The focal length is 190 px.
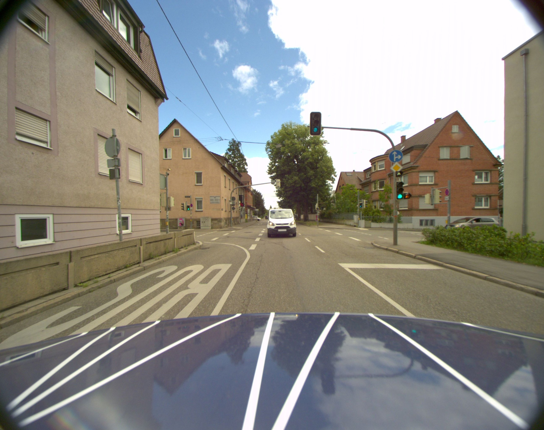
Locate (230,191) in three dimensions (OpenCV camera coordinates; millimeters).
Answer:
(-5905, -3652, 26837)

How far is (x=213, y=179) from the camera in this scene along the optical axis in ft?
72.1

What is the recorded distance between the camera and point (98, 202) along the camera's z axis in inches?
260

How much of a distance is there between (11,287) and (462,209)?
3223cm

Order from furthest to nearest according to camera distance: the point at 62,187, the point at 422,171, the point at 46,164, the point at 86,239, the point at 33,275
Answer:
1. the point at 422,171
2. the point at 86,239
3. the point at 62,187
4. the point at 46,164
5. the point at 33,275

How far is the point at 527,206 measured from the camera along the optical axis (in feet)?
29.5

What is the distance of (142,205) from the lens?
8.84m

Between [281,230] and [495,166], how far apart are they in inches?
1066

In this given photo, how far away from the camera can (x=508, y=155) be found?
382 inches

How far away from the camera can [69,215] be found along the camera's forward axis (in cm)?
570

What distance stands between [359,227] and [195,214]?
18931 mm

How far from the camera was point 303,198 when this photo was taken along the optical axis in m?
33.1

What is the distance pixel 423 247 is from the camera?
8.77 meters

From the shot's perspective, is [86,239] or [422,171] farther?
[422,171]

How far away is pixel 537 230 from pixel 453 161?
1719cm

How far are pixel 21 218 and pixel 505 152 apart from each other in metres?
19.0

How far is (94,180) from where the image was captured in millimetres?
6462

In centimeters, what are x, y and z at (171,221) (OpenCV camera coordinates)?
(-1170, 47, 2206)

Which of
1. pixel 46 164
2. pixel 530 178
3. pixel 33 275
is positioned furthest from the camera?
pixel 530 178

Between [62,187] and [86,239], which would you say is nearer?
[62,187]

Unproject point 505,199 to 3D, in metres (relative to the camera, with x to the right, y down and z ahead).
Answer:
(11.97, -0.92, 9.85)

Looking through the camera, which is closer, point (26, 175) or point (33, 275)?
point (33, 275)

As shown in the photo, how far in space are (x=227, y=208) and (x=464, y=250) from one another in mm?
21885
